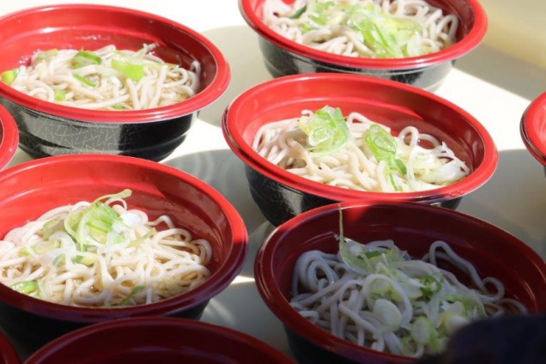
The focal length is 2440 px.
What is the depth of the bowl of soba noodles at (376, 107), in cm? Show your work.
Edges: (235, 155), (484, 126)
True size ≈ 12.9 cm
Size in pixels = √((484 - 235)² + (155 - 126)²) = 251 px
Distance from the camera = focal length · true size / size in pixels = 2440 · 12.9 / 251 = 125.4 cm
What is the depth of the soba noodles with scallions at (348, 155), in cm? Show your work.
Edges: (258, 129), (463, 178)
True size ≈ 10.8 cm
Size in pixels = √((463 - 258)² + (178 - 129)²) = 211 px
Distance from the camera = focal length · true size / size in pixels = 2440 · 10.8 / 211 = 124.9 cm
